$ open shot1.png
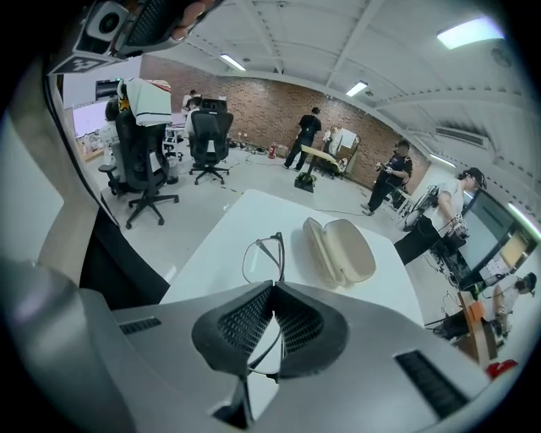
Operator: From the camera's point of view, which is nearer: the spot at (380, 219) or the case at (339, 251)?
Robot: case at (339, 251)
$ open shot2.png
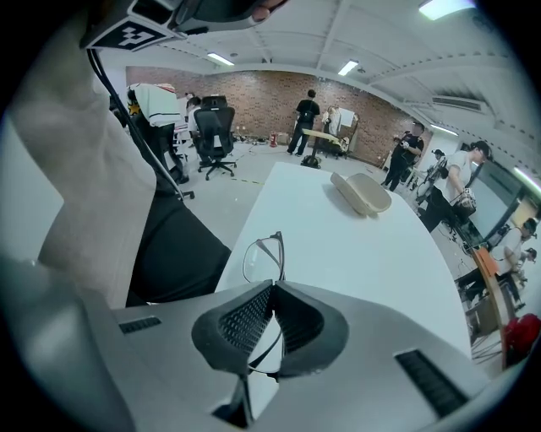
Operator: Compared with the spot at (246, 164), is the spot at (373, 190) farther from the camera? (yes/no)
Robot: No.
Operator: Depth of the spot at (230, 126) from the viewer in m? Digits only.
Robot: 1.47
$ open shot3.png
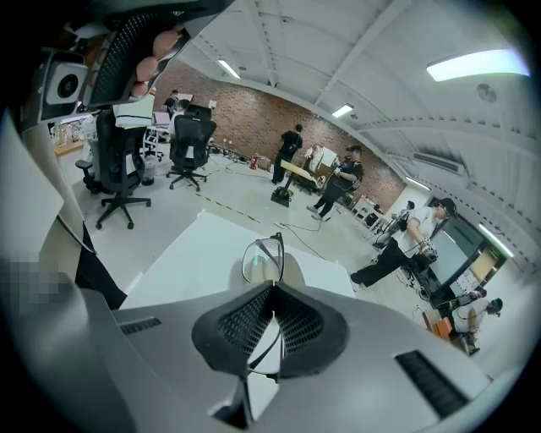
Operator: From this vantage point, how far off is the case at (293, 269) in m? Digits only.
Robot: 0.31
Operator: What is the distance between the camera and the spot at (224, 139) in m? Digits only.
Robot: 4.07
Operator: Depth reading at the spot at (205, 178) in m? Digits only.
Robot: 2.00
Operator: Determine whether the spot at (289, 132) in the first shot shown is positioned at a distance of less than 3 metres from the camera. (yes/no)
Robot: No.
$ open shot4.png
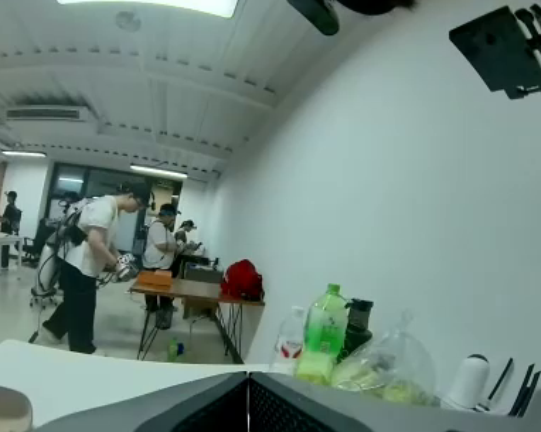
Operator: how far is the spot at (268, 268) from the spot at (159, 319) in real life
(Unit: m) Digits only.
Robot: 1.55
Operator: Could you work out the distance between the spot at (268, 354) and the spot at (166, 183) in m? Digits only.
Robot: 3.99
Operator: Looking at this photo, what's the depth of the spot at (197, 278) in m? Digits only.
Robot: 2.69
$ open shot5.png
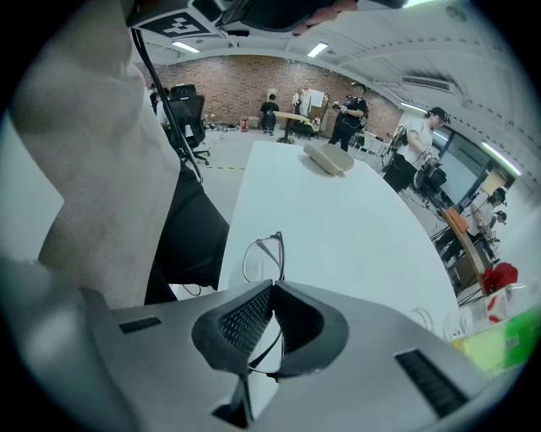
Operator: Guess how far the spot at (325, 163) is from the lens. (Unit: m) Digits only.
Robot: 0.35
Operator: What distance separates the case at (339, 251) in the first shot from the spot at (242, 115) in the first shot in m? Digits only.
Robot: 5.27
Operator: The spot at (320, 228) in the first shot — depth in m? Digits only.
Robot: 0.30
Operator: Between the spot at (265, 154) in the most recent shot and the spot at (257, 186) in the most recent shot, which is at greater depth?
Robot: spot at (265, 154) in the most recent shot
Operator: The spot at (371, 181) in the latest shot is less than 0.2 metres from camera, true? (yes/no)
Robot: No.
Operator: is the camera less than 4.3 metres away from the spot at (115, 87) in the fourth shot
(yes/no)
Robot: Yes.
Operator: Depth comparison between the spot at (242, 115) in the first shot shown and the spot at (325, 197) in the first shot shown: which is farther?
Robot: spot at (242, 115) in the first shot shown
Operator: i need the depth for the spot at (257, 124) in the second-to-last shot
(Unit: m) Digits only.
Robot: 3.11
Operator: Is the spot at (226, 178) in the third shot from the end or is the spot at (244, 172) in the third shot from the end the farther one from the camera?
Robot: spot at (244, 172) in the third shot from the end
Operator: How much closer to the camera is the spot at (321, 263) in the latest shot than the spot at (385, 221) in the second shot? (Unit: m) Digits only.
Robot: 0.10
